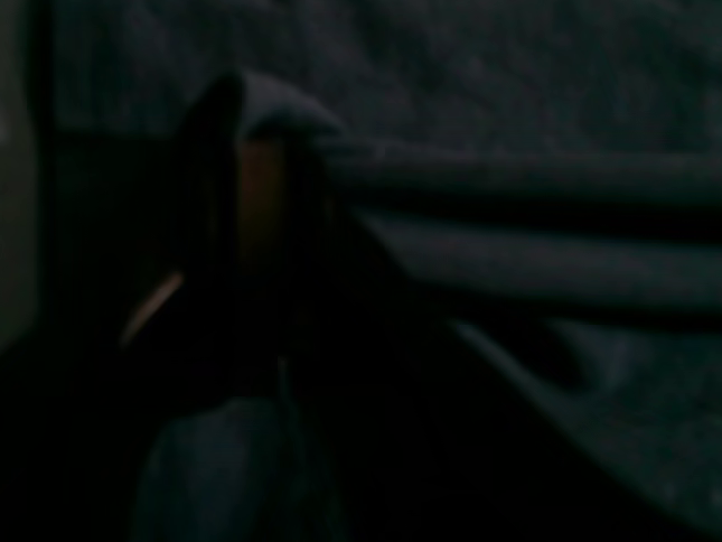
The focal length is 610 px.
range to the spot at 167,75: 116 mm
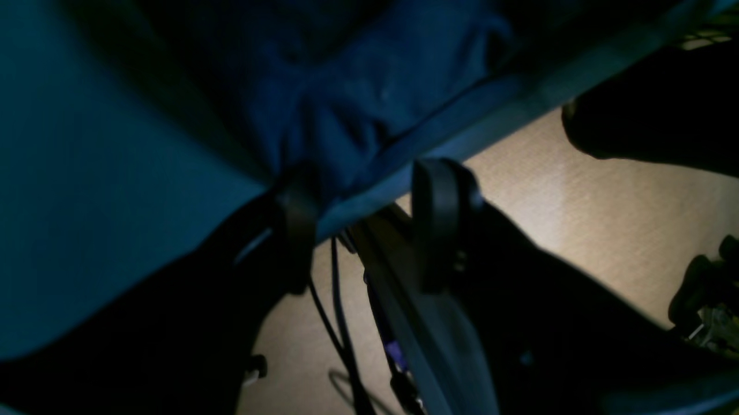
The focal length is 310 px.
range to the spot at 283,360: 1079 mm
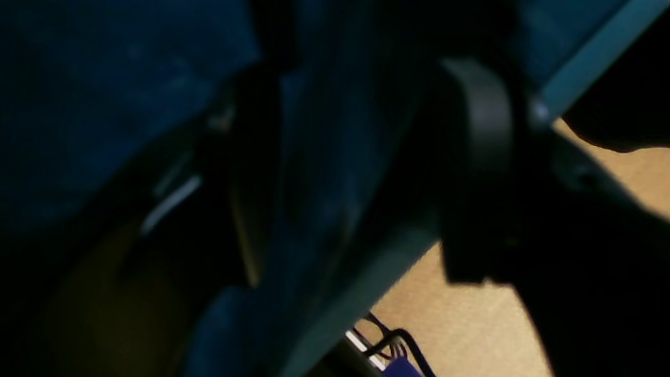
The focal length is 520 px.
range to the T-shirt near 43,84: 157 mm
